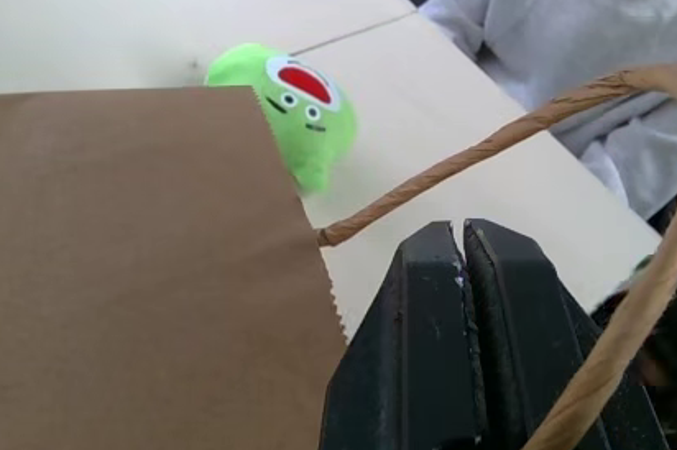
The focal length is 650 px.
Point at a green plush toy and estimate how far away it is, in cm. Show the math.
Pixel: (311, 115)
Opposite edges: (236, 48), (337, 156)
Size in pixels = √((337 - 236)² + (156 - 48)²) = 148 px
Physical size ≈ 8.5 cm
Distance = focal length × physical size / size in pixels = 650 × 8.5 / 148 = 37.3 cm
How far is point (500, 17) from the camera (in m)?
0.878
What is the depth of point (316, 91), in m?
0.384
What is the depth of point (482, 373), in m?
0.066
